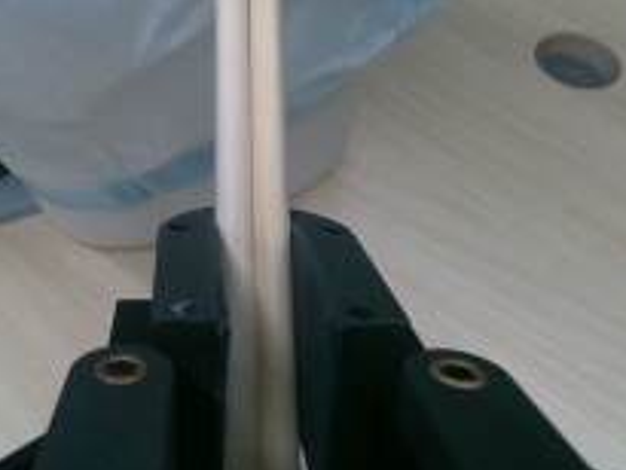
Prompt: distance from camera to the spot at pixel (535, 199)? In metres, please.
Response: about 0.377 m

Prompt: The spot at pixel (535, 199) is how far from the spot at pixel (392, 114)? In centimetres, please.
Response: about 8.9 cm

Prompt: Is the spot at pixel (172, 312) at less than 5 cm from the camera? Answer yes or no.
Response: no

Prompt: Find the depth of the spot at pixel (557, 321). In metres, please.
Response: about 0.340 m

